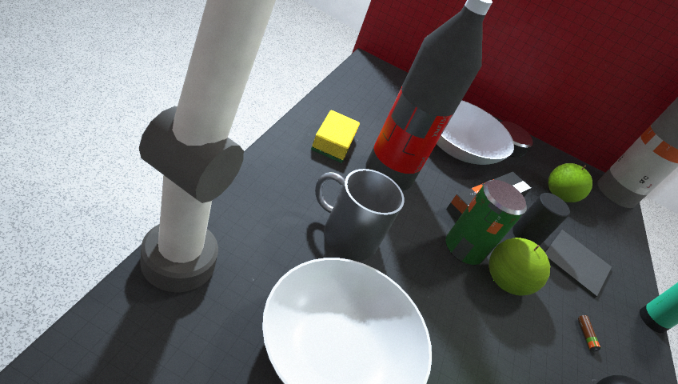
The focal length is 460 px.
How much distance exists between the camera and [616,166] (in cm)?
95.4

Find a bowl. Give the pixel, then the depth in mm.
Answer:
[344,327], 542 mm

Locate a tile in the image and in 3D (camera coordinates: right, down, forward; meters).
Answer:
(578, 263), at (0.399, 0.119, 0.766)

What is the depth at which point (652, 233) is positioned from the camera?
8.027ft

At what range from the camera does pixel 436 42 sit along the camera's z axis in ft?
2.008

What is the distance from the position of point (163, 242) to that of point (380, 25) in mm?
769

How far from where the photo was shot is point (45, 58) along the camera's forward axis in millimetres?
1913

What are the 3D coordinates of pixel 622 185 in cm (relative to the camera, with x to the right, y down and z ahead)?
(57.9, -1.4, 93.9)

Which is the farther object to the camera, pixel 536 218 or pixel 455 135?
pixel 455 135

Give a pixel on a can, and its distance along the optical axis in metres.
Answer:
(485, 222), 0.631 metres

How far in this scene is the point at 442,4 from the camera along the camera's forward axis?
3.208 feet

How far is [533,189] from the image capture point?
89.8cm

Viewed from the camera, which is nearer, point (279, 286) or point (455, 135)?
point (279, 286)

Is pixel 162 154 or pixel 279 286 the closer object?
pixel 162 154

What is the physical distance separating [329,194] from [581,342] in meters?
0.417

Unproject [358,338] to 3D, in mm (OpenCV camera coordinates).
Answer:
(23, 171, 538)

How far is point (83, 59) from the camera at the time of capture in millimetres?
1986

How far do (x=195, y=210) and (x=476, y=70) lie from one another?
16.31 inches

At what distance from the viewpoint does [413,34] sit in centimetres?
103.5

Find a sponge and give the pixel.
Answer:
(335, 136)

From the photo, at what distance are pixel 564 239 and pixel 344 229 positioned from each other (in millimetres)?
440
